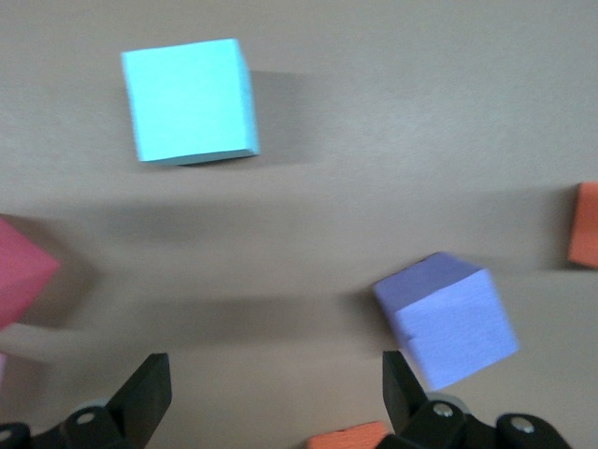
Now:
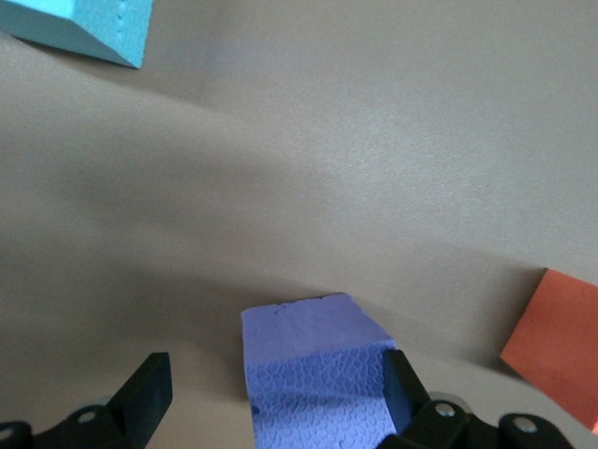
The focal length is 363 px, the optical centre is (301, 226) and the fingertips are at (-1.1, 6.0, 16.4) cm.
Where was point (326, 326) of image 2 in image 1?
[435, 276]
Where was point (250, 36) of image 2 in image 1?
[319, 106]
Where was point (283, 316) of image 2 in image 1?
[403, 279]
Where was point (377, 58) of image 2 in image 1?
[406, 87]
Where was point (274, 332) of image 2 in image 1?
[402, 290]
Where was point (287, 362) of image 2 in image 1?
[420, 302]
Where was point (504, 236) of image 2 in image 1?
[539, 171]
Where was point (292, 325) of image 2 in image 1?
[412, 282]
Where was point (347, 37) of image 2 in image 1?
[382, 82]
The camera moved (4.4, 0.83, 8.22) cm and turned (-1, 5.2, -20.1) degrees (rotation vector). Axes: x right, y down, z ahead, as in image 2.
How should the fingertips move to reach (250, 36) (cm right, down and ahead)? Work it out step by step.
Match in image 1: (319, 106)
Lens distortion: small
Without the rotation = (319, 106) rotated by (1, -5.2, 20.1) degrees = (328, 108)
Parallax in x = 328 − 250 = 78 px
Pixels from centre = 328 − 301 = 27 px
Depth = (focal length × move right − pixels from centre × move ahead) ÷ parallax = (363 × 4.4 − 27 × 8.22) ÷ 78 = (1597.2 − 221.94) ÷ 78 = 1375.26 ÷ 78 = 17.6 cm
Right of the camera = (x − centre x) × depth ÷ focal length = (250 − 301) × 17.6 ÷ 363 = -2.5 cm
Down from the camera = (y − centre y) × depth ÷ focal length = (36 − 226) × 17.6 ÷ 363 = -9.2 cm
From the fingertips = (right, down, depth) − fingertips = (-2.5, -9.2, 17.6) − (-1.1, 6.0, 16.4) = (-1.4, -15.2, 1.2) cm
Between the fingers? no
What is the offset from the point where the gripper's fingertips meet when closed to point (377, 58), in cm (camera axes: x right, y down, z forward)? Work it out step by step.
Match in image 1: (406, 87)
Lens distortion: small
Without the rotation = (406, 87) rotated by (1, -5.2, 20.1) degrees = (413, 122)
Parallax in y = 122 − 58 = 64 px
Pixels from centre = 122 − 226 = -104 px
Depth = (focal length × move down − pixels from centre × move ahead) ÷ parallax = (363 × 0.83 − (-104) × 8.22) ÷ 64 = (301.29 − (-854.88)) ÷ 64 = 1156.17 ÷ 64 = 18.1 cm
Right of the camera = (x − centre x) × depth ÷ focal length = (377 − 301) × 18.1 ÷ 363 = 3.8 cm
Down from the camera = (y − centre y) × depth ÷ focal length = (58 − 226) × 18.1 ÷ 363 = -8.4 cm
From the fingertips = (right, down, depth) − fingertips = (3.8, -8.4, 18.1) − (-1.1, 6.0, 16.4) = (4.9, -14.4, 1.7) cm
Between the fingers? no
